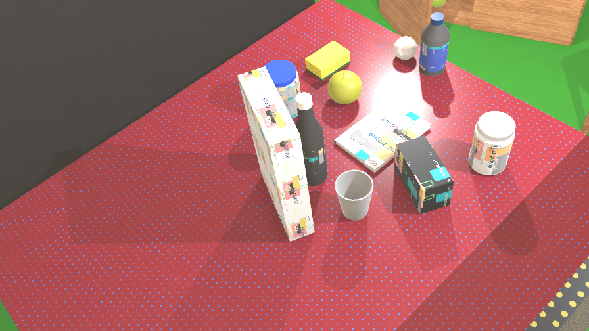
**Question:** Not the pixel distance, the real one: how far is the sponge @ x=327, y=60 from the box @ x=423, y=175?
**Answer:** Just about 440 millimetres.

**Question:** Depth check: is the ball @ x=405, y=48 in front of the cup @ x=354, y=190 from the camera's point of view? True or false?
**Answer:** False

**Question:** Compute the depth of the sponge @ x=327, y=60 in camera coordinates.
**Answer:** The depth is 1386 millimetres.

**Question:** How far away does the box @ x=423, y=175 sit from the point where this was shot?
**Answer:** The box @ x=423, y=175 sits about 1087 millimetres away.

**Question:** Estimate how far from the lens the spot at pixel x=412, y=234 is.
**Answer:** Roughly 1100 millimetres.

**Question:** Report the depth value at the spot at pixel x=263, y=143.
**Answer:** It's 955 millimetres away.

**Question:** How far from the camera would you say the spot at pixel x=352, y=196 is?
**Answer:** Estimated at 1153 millimetres.

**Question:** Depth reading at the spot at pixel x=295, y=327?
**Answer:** Estimated at 1007 millimetres.

